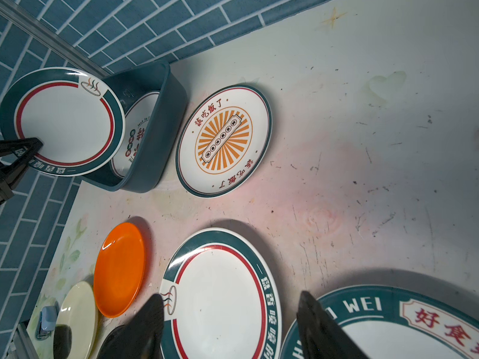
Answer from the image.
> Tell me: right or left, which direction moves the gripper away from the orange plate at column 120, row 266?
right
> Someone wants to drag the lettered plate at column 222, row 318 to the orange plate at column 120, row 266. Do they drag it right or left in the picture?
left
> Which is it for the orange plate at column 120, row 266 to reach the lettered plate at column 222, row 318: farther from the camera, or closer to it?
closer
